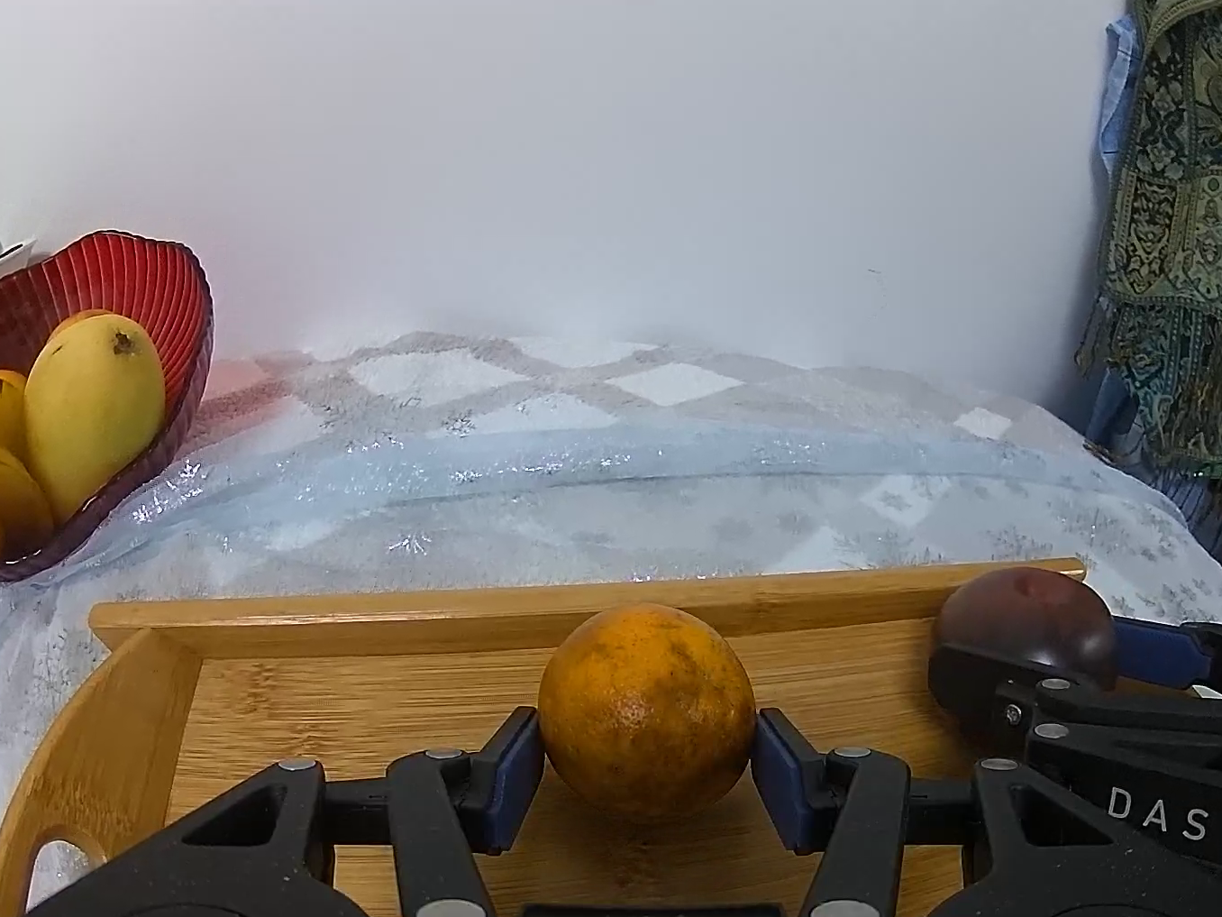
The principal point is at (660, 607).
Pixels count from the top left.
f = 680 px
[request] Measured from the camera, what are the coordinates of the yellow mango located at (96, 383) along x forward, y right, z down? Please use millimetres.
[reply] (199, -228, -72)
